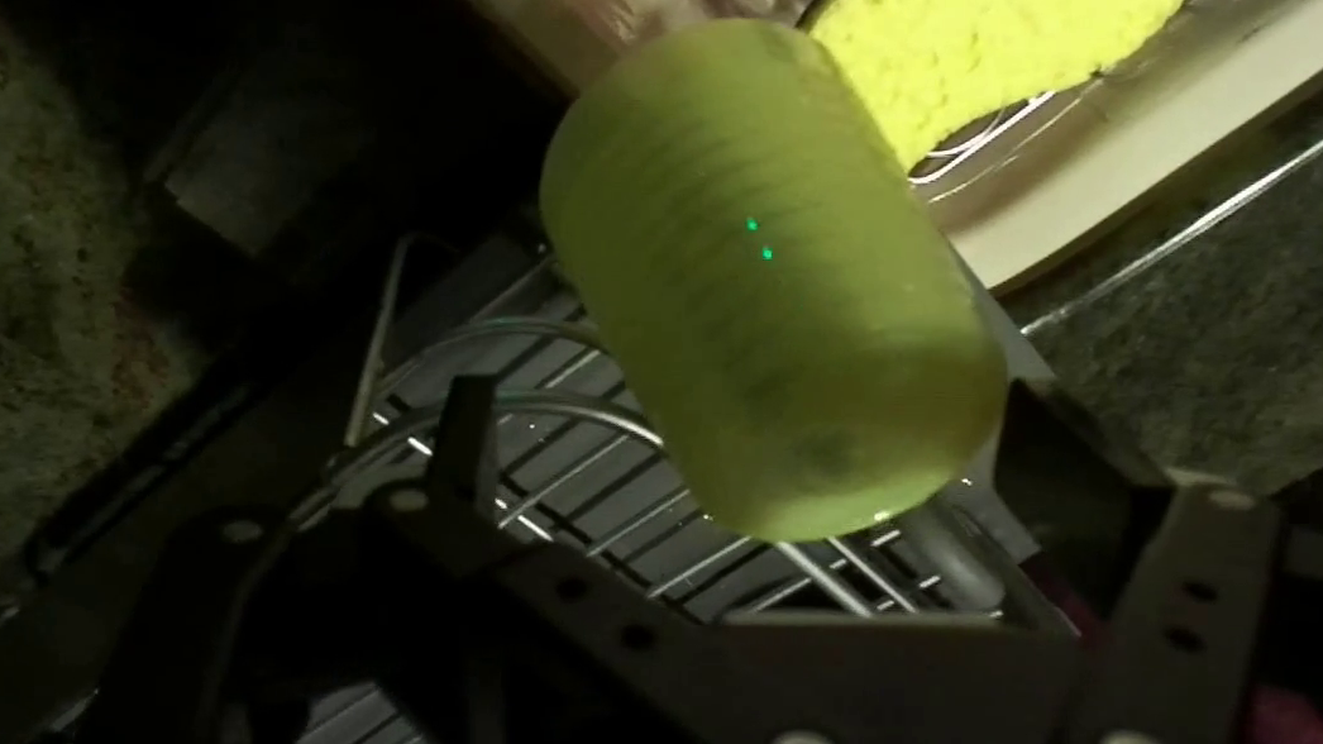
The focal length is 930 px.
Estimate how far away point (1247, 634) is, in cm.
8.6
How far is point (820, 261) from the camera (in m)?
0.153
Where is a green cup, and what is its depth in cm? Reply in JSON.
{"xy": [777, 287], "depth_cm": 15.3}
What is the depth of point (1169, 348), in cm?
32.9
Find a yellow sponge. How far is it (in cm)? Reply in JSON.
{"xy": [1003, 8], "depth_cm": 31.2}
